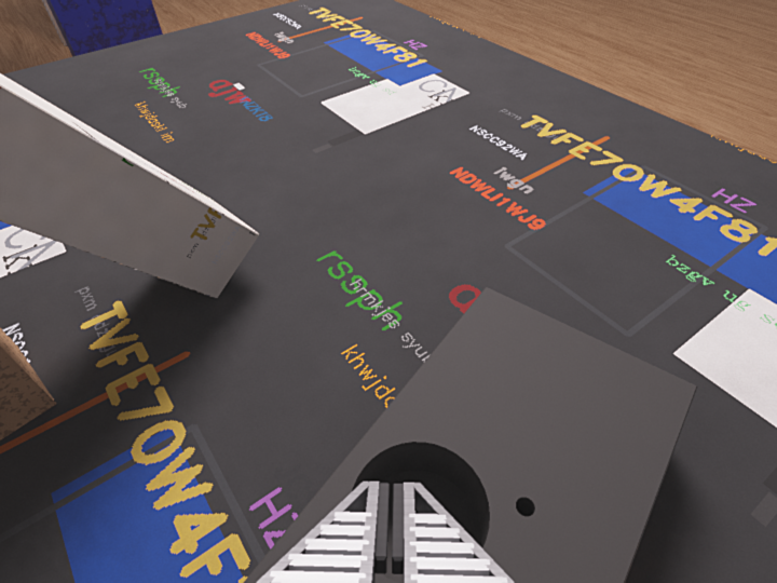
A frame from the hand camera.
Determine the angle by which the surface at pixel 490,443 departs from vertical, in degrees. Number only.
90
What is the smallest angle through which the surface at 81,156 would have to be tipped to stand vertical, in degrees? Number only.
0
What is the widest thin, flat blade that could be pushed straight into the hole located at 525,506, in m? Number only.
0.006
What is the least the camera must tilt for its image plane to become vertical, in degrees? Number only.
47
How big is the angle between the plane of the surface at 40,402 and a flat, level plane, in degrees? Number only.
90
